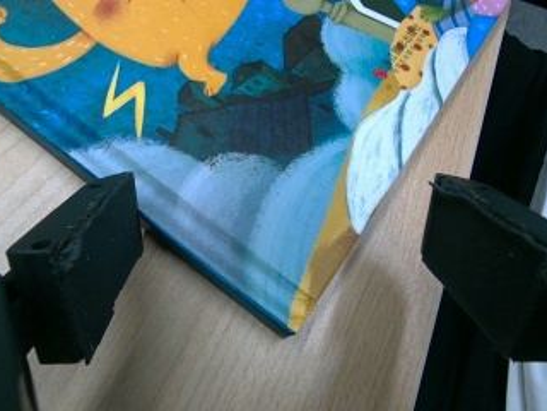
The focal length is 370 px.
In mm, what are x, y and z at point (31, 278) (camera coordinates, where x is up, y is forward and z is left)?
(-12, 58, 39)

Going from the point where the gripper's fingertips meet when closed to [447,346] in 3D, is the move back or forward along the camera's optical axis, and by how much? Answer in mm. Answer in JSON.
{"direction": "forward", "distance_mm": 67}

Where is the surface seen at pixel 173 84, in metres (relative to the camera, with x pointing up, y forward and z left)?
(0.036, 0.108, 0.030)

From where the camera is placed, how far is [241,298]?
0.095 meters

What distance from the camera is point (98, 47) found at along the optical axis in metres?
0.109

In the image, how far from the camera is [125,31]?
113 millimetres

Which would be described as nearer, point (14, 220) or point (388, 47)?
point (14, 220)

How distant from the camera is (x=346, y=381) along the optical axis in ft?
0.319

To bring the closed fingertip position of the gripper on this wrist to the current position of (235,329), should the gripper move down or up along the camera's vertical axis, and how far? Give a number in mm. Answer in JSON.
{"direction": "down", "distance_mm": 30}

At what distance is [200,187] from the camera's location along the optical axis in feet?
0.318

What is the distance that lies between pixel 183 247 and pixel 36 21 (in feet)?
0.274

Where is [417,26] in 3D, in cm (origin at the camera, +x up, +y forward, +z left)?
(7.0, 14.7, -5.6)

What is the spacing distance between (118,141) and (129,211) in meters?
0.024

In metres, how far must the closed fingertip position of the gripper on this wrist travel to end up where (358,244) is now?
0.023

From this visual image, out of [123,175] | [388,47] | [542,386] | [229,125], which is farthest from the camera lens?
[542,386]

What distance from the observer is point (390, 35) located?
14.1cm

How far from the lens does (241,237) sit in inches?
3.70

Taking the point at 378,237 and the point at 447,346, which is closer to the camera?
the point at 378,237

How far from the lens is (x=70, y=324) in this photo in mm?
61

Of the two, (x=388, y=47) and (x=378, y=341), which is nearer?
(x=378, y=341)

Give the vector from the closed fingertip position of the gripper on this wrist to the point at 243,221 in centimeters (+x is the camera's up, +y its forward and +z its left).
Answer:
(-0.2, -1.6, 1.3)

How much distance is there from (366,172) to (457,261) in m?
0.036

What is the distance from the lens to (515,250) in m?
0.068

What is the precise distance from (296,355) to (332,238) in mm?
32

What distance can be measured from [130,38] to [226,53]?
0.098 ft

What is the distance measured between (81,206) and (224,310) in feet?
0.151

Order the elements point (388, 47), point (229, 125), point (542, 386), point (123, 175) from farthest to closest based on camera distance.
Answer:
1. point (542, 386)
2. point (388, 47)
3. point (229, 125)
4. point (123, 175)
